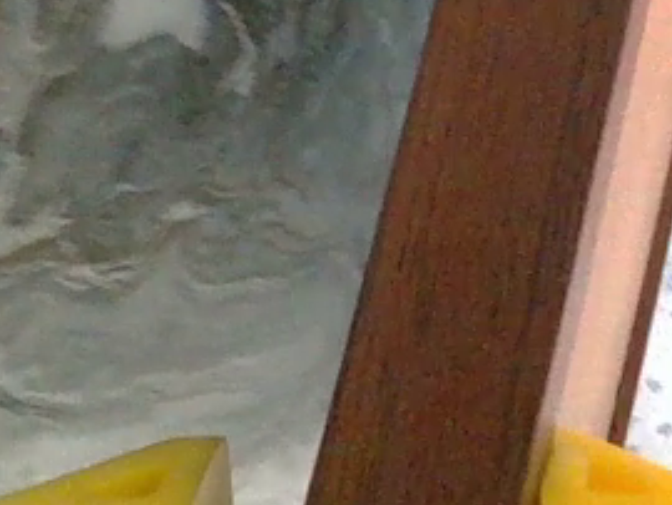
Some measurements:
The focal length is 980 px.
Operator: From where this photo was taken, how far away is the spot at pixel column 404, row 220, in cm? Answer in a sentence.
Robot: The camera sees the spot at pixel column 404, row 220 at a depth of 7.8 cm.
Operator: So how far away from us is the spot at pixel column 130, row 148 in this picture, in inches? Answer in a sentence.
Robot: The estimated depth of the spot at pixel column 130, row 148 from the camera is 5.1 in.
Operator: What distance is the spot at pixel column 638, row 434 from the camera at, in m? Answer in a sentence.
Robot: Along the camera's viewing axis, the spot at pixel column 638, row 434 is 0.756 m out.
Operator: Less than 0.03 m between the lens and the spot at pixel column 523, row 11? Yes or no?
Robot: No
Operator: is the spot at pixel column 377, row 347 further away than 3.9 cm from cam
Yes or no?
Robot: Yes
